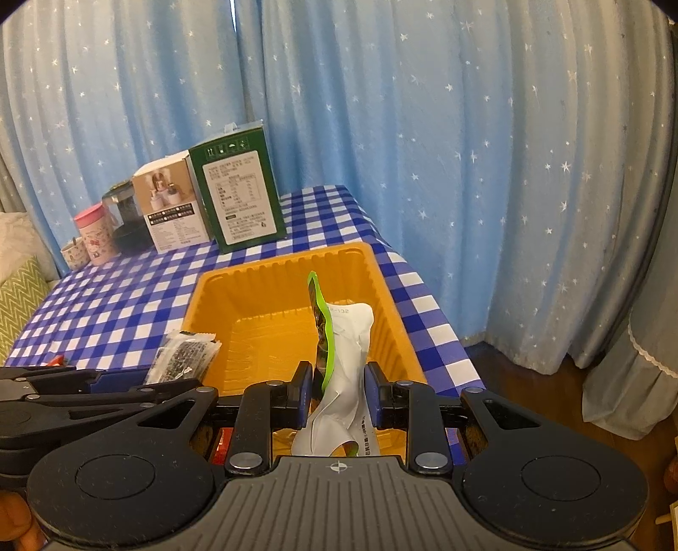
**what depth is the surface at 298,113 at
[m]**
0.647

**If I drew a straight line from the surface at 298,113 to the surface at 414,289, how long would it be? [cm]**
51.9

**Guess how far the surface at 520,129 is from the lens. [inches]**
25.3

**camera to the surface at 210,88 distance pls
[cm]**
58.5

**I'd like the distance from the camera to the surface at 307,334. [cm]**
35.8

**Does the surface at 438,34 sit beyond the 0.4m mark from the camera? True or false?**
True.

